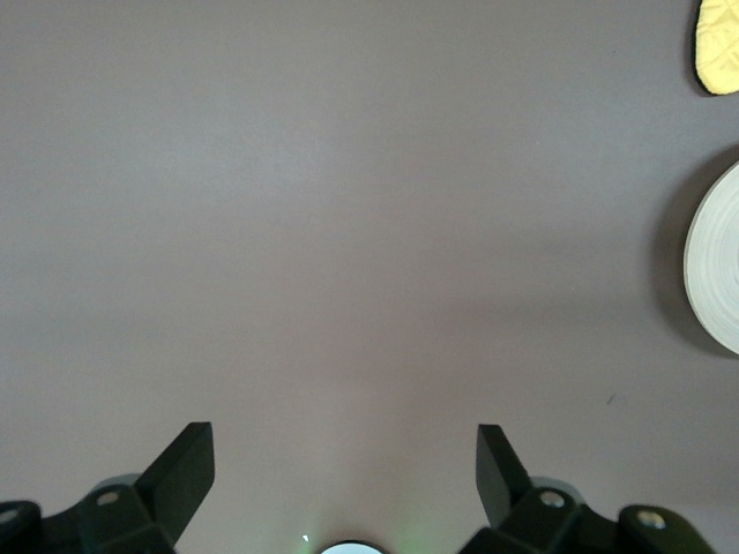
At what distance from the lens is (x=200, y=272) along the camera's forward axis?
0.639 metres

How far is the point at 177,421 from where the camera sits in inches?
27.07

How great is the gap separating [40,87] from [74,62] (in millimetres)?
58

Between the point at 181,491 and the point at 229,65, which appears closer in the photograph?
the point at 181,491

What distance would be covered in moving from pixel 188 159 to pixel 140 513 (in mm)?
585

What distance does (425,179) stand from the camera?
0.598m

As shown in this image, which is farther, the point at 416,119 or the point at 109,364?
the point at 109,364

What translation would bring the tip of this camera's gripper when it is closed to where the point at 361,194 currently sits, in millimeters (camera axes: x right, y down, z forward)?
(-5, -180, 441)

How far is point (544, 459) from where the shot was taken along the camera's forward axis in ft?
2.199

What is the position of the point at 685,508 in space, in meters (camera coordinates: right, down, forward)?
(0.474, 0.344, 0.675)

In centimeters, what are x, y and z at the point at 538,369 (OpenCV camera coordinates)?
(23.9, 12.7, 64.3)

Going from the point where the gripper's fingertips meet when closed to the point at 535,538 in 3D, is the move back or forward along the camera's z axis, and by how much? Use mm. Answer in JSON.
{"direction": "back", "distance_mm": 73}

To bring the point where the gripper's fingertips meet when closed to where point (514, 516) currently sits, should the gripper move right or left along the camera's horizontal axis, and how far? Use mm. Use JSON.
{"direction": "right", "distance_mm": 42}

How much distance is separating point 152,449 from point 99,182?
0.412 metres

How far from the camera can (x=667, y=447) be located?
2.156 ft

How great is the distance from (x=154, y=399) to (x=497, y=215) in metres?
0.577

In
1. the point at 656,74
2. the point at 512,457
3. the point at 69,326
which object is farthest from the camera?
the point at 69,326

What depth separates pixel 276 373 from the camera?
664 mm

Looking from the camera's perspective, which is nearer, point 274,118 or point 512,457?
point 512,457

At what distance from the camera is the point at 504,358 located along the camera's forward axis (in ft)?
2.108

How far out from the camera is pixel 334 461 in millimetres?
688

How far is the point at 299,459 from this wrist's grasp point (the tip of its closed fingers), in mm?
577

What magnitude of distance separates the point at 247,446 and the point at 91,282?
33.7 centimetres

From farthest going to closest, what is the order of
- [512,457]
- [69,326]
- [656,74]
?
1. [69,326]
2. [656,74]
3. [512,457]

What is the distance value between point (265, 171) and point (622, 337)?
0.550 m

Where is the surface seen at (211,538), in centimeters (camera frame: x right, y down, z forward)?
(-26.4, 42.0, 72.7)

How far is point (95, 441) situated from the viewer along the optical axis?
0.702m
